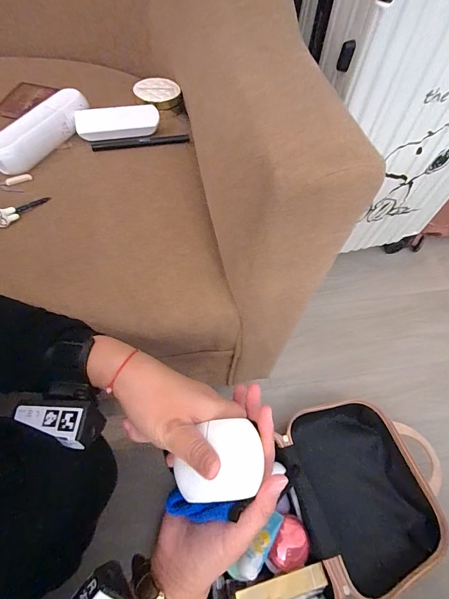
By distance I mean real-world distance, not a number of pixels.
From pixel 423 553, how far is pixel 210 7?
0.991 meters

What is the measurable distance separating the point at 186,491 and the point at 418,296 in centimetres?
88.4

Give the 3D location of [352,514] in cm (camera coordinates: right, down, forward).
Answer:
(23.9, 40.0, 58.4)

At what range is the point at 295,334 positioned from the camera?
79.9cm

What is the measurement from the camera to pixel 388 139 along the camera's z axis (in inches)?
21.60

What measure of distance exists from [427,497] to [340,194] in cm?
65.8

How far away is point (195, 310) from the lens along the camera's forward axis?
0.355m

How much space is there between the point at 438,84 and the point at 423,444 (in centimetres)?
66.7

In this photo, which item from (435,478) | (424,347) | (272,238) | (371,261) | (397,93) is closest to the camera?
(272,238)

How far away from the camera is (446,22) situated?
0.413m

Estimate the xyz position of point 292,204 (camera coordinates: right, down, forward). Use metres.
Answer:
(0.049, -0.069, 0.221)

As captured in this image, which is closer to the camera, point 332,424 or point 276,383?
point 332,424

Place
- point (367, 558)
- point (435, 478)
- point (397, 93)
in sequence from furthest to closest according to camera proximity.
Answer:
point (435, 478) → point (367, 558) → point (397, 93)

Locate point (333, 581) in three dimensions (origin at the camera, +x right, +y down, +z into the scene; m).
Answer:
(0.176, 0.457, 0.510)

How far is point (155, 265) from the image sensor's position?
14.16 inches

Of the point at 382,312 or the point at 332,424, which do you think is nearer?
the point at 332,424

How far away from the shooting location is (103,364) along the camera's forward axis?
0.270 metres

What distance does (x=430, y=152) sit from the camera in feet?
1.970

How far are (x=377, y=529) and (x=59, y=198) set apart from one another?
2.497 ft

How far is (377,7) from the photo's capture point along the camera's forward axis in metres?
0.393

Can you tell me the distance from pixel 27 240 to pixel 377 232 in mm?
784

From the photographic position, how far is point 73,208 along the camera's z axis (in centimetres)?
39.7

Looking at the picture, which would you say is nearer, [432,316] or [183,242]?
[183,242]
